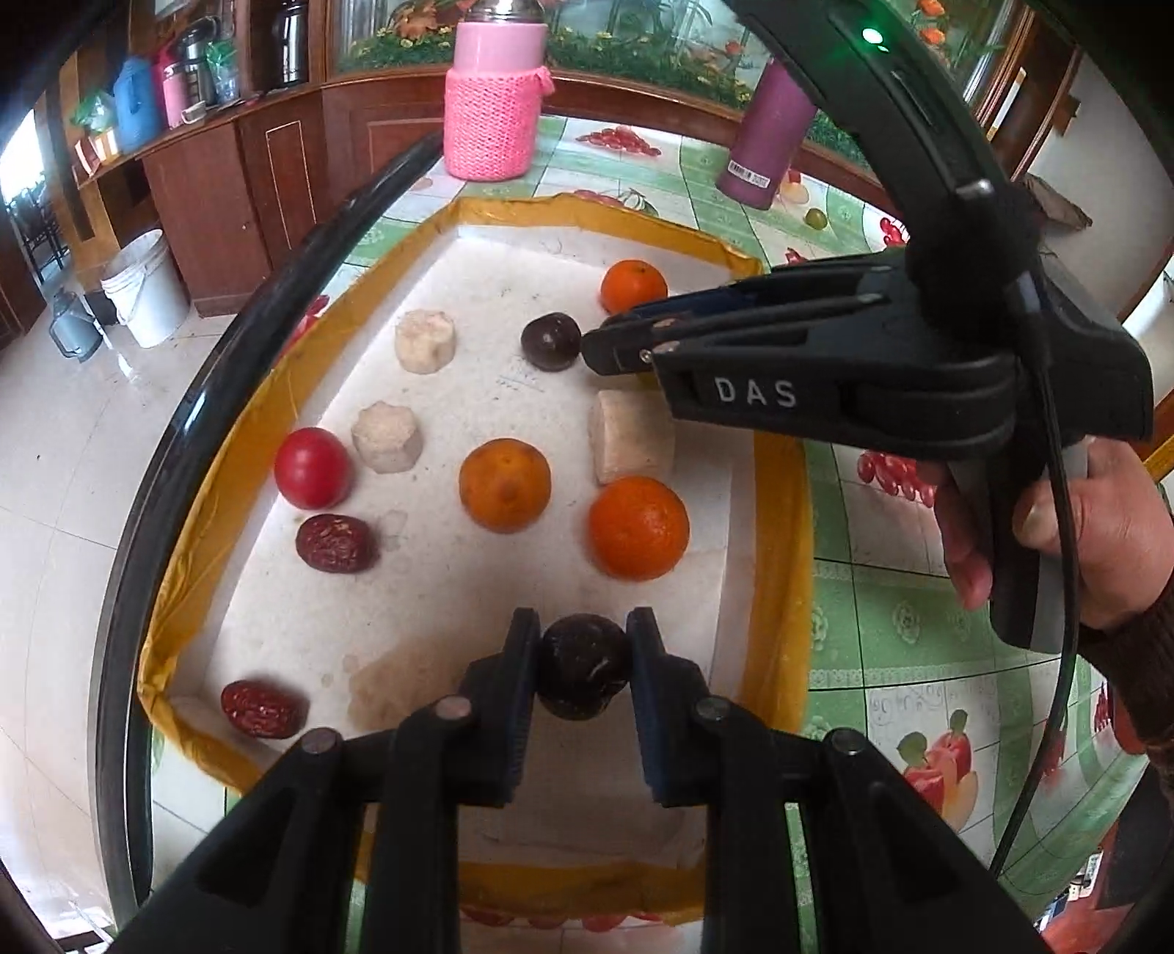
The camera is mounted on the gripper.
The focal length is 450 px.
Query: A robot ignoring depth compares the image sizes of the purple bottle at column 768, row 140 and the dark round fruit at column 552, row 342. Would it overestimate or underestimate the true size of the purple bottle at column 768, row 140 relative to the dark round fruit at column 552, row 342? Return JSON.
Result: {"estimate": "underestimate"}
Query: Spin the picture half a turn in its own plane. Which side of the dark round fruit at column 552, row 342 is the purple bottle at column 768, row 140 on then, right or left? Return JSON.
Result: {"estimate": "left"}
Query: If a grayscale depth render shows close things white and distant things black, which would be whiter, the purple bottle at column 768, row 140 or the red tomato at column 312, row 469? Return JSON.
Result: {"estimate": "the red tomato"}
Query: Which side of the frame, left or right, would you cut away to lose the purple bottle at column 768, row 140 while keeping the red tomato at column 312, row 469? Return JSON.
Result: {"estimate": "right"}
Query: If the photo is rotated 180 degrees, on which side of the dark round fruit at column 552, row 342 does the red tomato at column 312, row 469 appear, right or left? Return JSON.
Result: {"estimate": "right"}
